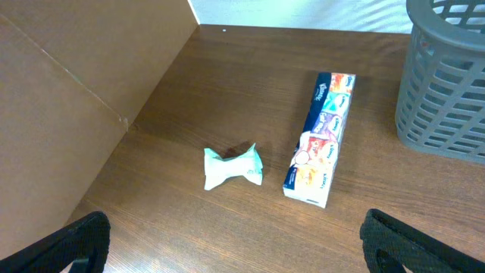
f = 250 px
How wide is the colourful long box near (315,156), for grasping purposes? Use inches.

2.6 in

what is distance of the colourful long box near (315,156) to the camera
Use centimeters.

42.3 cm

